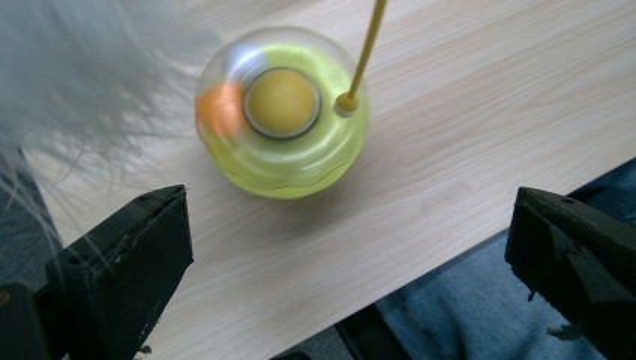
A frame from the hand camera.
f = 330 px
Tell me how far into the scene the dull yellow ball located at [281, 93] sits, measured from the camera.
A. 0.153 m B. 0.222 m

A. 0.153 m

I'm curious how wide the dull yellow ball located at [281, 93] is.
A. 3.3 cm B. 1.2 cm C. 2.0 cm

A. 3.3 cm

